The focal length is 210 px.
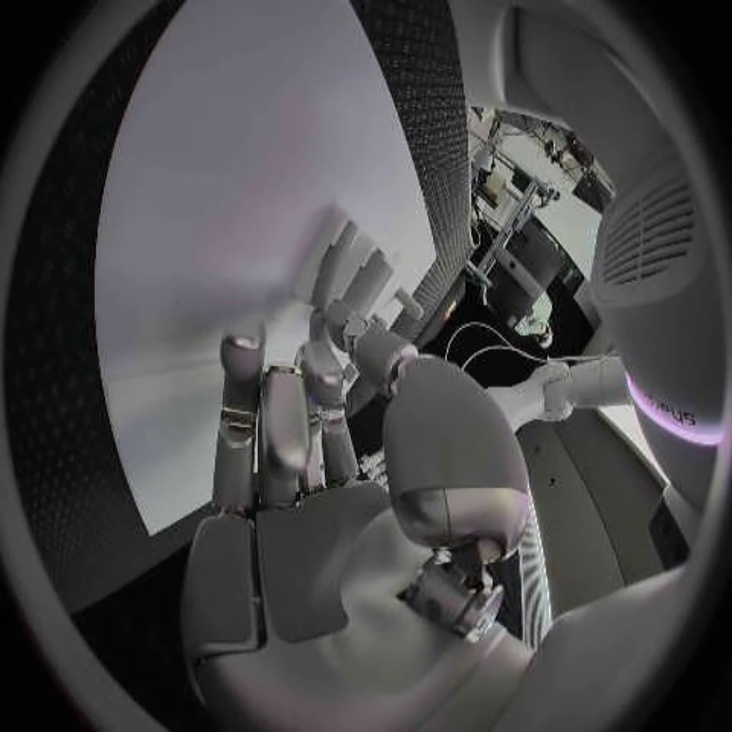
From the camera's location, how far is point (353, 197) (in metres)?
0.114

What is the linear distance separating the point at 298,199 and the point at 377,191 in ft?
0.213

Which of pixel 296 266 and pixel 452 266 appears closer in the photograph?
pixel 296 266

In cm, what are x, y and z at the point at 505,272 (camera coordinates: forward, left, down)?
(105.4, -91.6, -47.0)

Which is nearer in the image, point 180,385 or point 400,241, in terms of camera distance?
point 180,385

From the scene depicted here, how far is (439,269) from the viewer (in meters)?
0.407

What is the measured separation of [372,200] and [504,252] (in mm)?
1316

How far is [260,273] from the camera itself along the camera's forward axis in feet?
0.326

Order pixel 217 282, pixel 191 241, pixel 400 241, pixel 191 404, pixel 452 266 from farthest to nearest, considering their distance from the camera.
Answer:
pixel 452 266 → pixel 400 241 → pixel 191 404 → pixel 217 282 → pixel 191 241

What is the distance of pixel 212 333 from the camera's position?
95 millimetres

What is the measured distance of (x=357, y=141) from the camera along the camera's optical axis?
0.087 meters

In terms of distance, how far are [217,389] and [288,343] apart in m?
0.062

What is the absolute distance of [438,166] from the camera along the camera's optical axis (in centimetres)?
16.0

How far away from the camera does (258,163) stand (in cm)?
6.3

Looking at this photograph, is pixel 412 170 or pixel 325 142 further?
pixel 412 170

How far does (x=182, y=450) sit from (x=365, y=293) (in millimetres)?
170

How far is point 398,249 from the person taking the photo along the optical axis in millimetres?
202

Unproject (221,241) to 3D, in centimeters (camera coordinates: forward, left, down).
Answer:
(7.2, 6.2, -4.4)

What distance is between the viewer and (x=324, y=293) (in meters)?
0.134

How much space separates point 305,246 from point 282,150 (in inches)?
1.94

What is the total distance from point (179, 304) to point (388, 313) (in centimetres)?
26.5

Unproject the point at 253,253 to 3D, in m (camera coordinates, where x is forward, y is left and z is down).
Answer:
(0.089, 0.054, -0.045)

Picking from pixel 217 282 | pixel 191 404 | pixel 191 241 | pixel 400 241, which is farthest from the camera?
pixel 400 241
